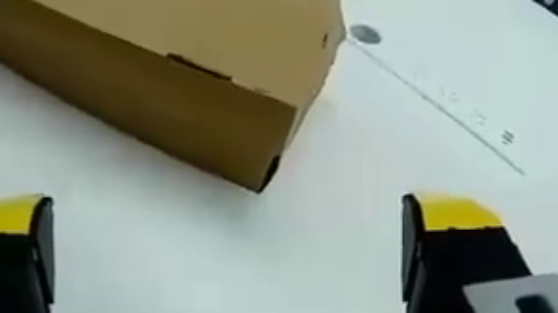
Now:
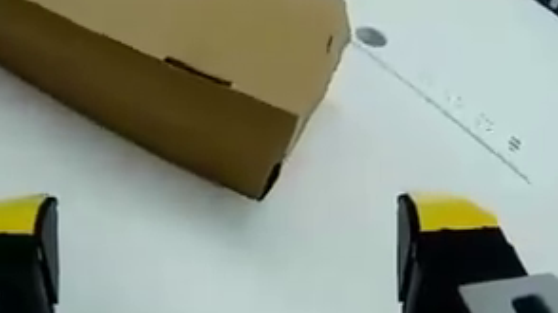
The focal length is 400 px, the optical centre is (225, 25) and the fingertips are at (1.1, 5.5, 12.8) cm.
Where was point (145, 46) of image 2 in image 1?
[147, 43]
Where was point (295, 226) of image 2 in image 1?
[294, 219]
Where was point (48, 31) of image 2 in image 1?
[51, 30]
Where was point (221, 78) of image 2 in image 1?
[221, 73]
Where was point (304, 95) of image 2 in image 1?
[302, 88]
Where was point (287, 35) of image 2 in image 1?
[284, 32]
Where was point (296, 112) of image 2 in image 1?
[294, 104]
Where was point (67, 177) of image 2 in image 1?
[68, 172]
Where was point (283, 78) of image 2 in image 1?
[282, 73]
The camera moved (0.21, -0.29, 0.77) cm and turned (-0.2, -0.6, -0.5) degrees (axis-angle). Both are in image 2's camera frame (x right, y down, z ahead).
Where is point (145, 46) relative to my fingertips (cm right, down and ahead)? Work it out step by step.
Same point in image 1: (147, 43)
Lens distortion: small
Without the rotation = (147, 43) rotated by (0.2, 0.6, 0.5) degrees = (151, 41)
Disparity in x = 151 - 145 = 6 px, too small to triangulate
Depth by eye ≈ 22.8 cm
Right of the camera = (x - centre x) × depth / focal length = (145 - 225) × 22.8 / 400 = -4.6 cm
Down from the camera = (y - centre y) × depth / focal length = (46 - 25) × 22.8 / 400 = 1.2 cm
From the fingertips = (right, down, depth) - fingertips = (-4.6, 1.2, 22.8) - (1.1, 5.5, 12.8) = (-5.7, -4.3, 10.0) cm
Is that point where the fingertips would close? no
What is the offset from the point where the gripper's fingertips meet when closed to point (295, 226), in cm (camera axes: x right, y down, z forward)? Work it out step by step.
Same point in image 1: (294, 219)
Lens distortion: too large to triangulate
Depth by eye ≈ 23.7 cm
Right of the camera ≈ 4.6 cm
Down from the camera ≈ 13.2 cm
From the fingertips = (right, down, depth) - fingertips = (4.6, 13.2, 23.7) - (1.1, 5.5, 12.8) = (3.5, 7.7, 10.9) cm
Is that point where the fingertips would close? no
